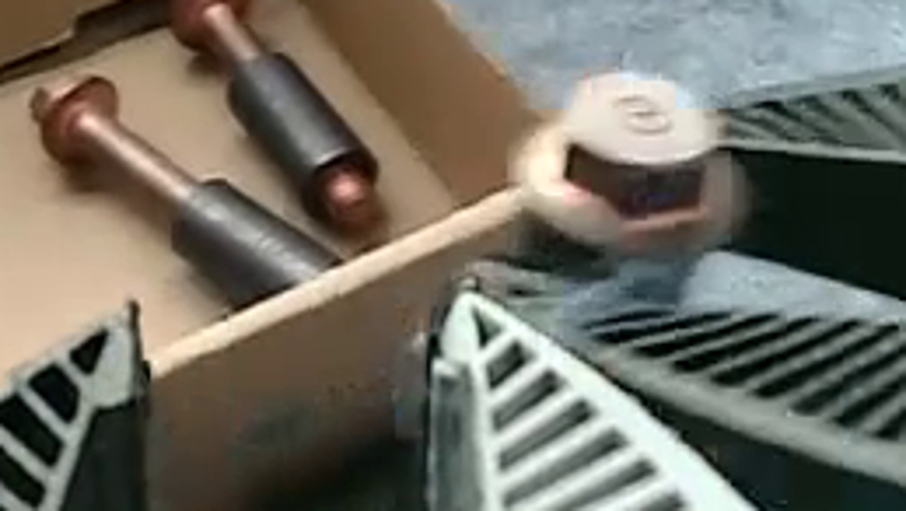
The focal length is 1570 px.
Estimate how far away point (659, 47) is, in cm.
34.0
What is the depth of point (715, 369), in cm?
13.6
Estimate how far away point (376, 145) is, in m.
0.33
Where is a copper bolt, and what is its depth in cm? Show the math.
Location: (75, 110)
Edges: (52, 85), (147, 197)
Apparent span = √((147 - 52)² + (197 - 85)²) = 147 px
Physical span ≈ 3.1 cm
Depth = focal length × physical span / apparent span = 1570 × 3.1 / 147 = 33.1 cm
